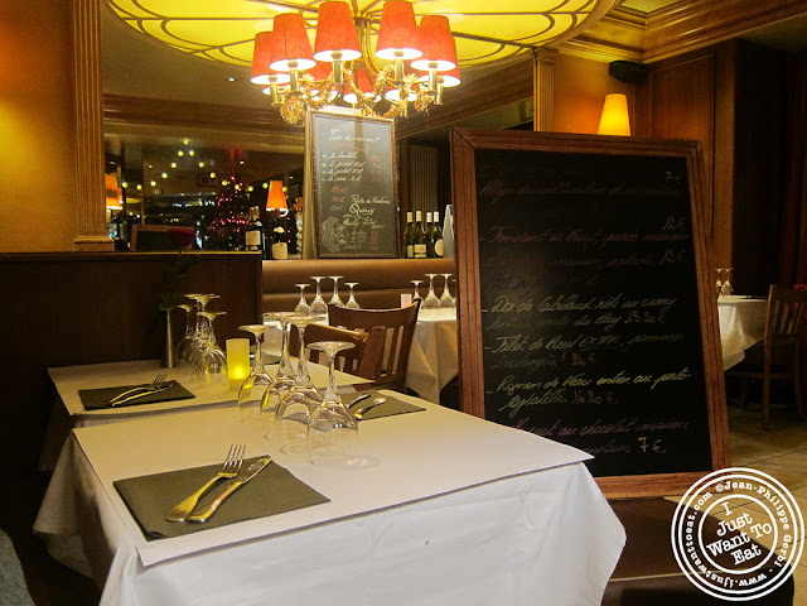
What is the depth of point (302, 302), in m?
3.82
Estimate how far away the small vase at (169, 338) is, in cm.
224.2
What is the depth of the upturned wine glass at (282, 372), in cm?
136.8
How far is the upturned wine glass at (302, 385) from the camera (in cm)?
126.5
